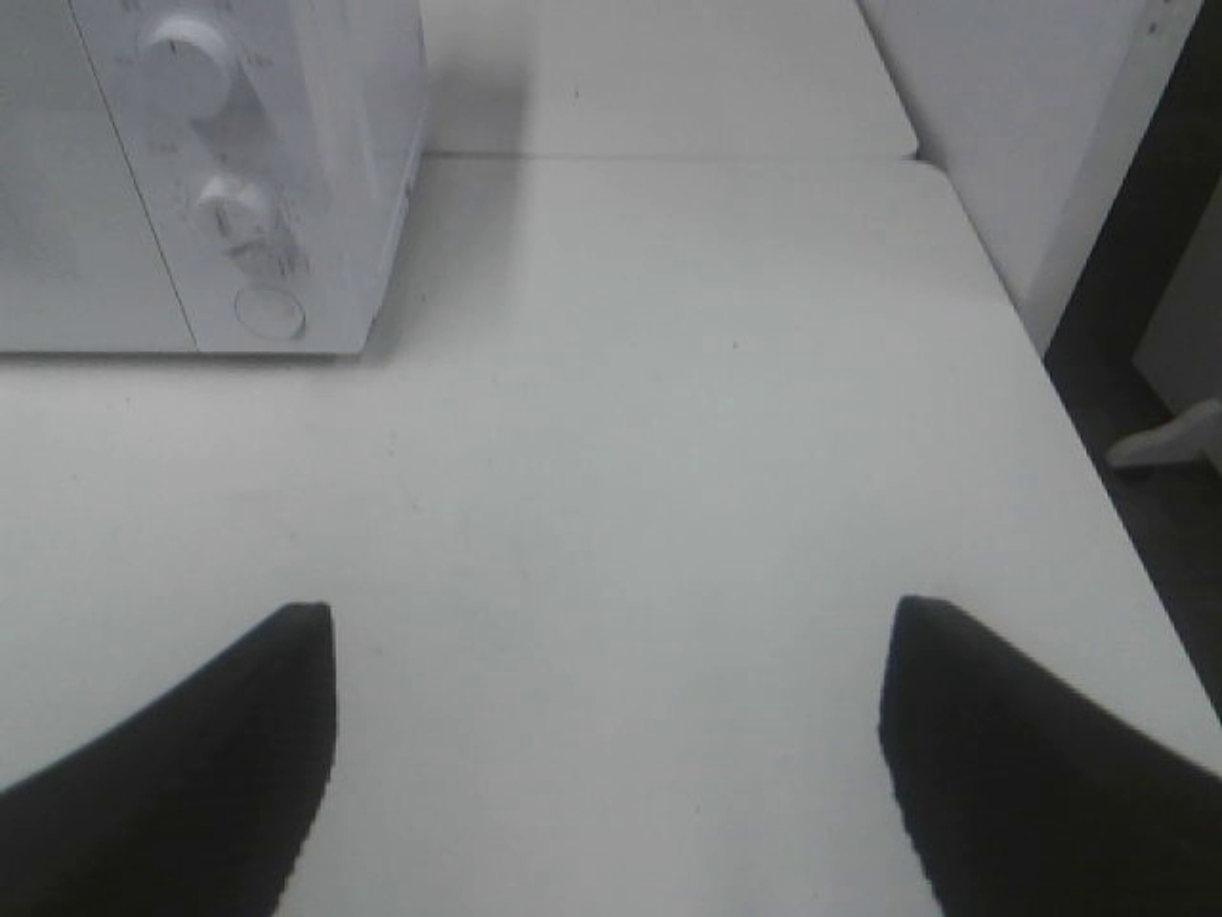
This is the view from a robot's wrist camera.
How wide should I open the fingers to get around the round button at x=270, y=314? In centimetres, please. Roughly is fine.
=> It's about 3 cm across.
